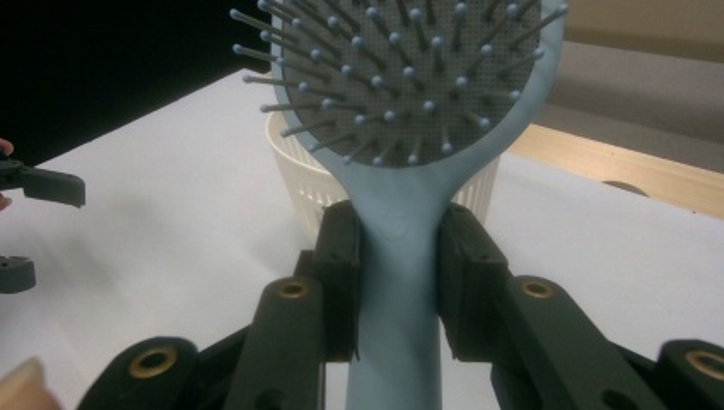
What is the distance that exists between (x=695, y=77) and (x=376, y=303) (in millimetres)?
2435

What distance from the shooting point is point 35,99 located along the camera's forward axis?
500 millimetres

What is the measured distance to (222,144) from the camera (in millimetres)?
445

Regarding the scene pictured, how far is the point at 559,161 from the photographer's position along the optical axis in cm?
39.3

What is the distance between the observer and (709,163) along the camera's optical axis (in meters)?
1.368

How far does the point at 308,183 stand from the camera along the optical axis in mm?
226

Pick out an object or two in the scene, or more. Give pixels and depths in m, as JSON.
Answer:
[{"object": "white ribbed plastic basket", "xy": [294, 183], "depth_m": 0.236}, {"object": "pale blue plastic hairbrush", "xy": [402, 128], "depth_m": 0.084}]

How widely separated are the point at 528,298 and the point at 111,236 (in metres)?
0.381

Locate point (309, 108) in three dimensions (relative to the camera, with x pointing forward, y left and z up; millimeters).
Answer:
(85, 12, 22)

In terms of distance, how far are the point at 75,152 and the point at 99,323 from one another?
0.290m

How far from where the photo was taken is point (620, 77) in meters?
1.876

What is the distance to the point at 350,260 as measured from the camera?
0.241ft

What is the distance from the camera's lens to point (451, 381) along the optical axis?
0.715 feet

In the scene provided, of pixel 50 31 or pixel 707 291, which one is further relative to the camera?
pixel 50 31

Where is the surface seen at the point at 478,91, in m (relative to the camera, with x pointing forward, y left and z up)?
(0.081, -0.026, 0.025)

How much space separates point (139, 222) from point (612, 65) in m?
2.365

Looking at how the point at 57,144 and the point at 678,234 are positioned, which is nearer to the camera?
the point at 678,234

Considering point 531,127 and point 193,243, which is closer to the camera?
point 193,243
